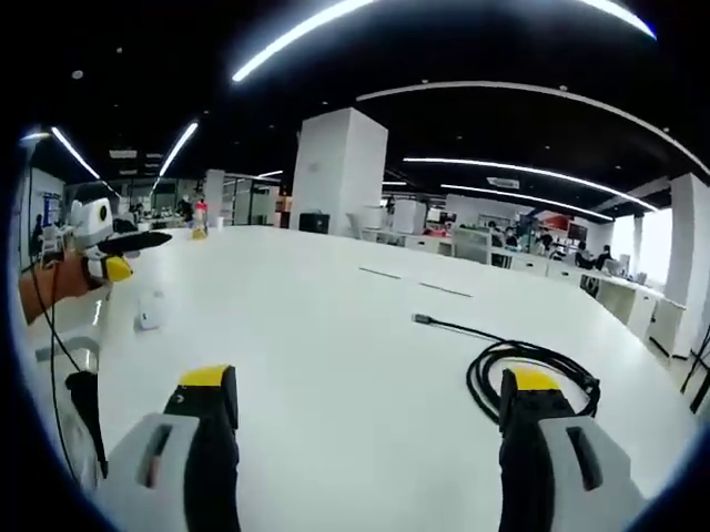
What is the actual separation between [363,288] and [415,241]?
2.249m

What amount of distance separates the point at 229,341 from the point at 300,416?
0.125 m

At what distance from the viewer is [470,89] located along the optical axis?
205.6 centimetres

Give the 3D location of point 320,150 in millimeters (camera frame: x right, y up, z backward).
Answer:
(-754, 1884, -3263)

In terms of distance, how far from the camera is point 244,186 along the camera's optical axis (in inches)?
219.94

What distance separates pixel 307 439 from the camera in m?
0.117

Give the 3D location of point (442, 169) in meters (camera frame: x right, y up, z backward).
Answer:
(1.707, 2.356, -4.881)

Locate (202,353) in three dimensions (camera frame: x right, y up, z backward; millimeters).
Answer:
(-162, -81, -176)

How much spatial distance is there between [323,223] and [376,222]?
0.788 m

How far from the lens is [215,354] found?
18.2 cm

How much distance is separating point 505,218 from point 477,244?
13.133 feet

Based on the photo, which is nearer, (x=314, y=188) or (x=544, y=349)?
(x=544, y=349)

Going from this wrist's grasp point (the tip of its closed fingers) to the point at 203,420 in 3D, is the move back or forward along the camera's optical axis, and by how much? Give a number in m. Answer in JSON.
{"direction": "back", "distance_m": 0.073}

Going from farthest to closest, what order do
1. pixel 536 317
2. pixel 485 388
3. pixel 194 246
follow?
pixel 194 246
pixel 536 317
pixel 485 388

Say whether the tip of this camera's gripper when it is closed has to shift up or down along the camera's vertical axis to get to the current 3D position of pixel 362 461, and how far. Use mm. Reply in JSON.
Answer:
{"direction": "down", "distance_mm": 58}

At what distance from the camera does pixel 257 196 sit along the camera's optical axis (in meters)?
5.558

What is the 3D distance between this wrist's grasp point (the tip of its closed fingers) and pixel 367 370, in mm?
84

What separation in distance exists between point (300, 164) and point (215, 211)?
373.7cm

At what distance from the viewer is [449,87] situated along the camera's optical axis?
6.790 feet

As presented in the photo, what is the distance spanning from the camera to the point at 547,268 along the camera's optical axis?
1872 mm

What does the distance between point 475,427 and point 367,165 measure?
3.801m

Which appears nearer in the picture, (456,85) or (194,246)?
(194,246)

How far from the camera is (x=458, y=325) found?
30.3 cm

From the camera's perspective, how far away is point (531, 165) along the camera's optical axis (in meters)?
3.616

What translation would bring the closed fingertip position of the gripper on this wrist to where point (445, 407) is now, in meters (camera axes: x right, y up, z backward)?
(0.050, -0.054, -0.029)

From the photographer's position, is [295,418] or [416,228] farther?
[416,228]

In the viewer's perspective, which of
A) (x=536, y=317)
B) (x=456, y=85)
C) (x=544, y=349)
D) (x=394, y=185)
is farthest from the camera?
(x=394, y=185)
